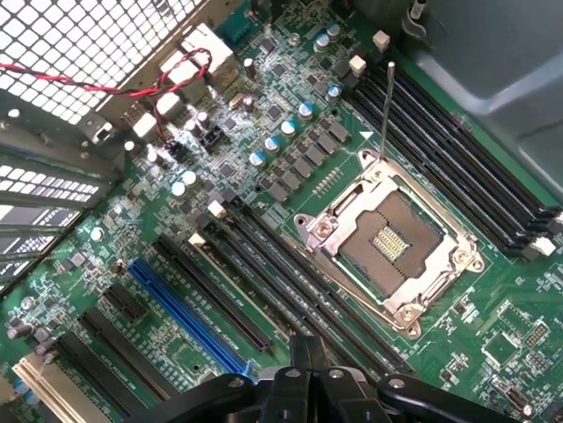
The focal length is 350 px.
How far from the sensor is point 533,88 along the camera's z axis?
16.7 centimetres

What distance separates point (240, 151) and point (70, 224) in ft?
0.365

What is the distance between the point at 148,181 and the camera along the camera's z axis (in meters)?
0.213

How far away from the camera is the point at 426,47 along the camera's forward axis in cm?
20.3

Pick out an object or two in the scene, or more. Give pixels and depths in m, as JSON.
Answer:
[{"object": "silver socket", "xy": [394, 256], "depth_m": 0.209}]

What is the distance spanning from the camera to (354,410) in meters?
0.081

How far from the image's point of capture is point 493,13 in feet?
0.506

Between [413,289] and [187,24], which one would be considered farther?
[413,289]

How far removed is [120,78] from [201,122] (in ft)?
0.158

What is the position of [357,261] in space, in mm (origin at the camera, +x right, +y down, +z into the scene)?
(46, 27, 207)

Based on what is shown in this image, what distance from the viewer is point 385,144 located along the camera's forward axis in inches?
8.39

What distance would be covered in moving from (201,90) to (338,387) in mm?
177

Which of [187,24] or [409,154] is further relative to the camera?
[409,154]

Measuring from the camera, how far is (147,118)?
0.653 ft

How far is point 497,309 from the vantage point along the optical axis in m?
0.208

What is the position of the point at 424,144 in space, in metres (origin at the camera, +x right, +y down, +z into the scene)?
(0.086, -0.042, 0.206)

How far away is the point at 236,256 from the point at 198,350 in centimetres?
6.1
